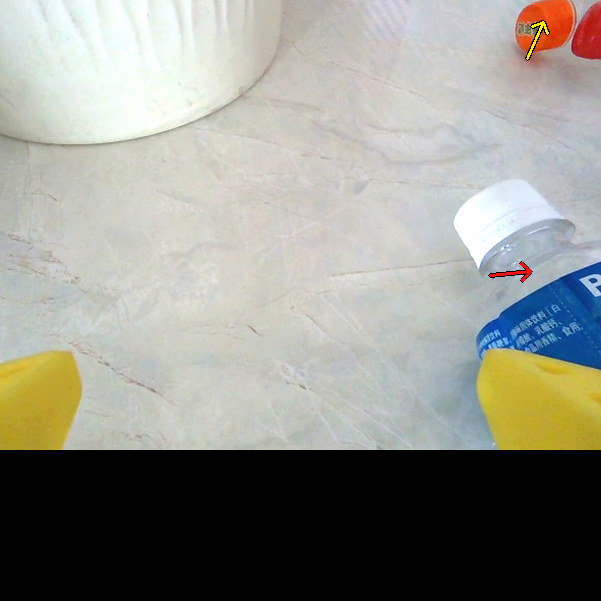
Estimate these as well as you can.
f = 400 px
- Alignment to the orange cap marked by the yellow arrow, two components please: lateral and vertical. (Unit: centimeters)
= 16.5 right, 7.6 up
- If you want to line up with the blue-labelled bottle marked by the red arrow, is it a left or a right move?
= right
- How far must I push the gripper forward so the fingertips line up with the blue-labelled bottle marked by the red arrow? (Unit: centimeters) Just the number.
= 3.4
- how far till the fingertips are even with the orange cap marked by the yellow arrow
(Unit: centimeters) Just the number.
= 20.4
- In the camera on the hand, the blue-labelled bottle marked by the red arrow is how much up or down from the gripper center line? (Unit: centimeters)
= 0.6 up
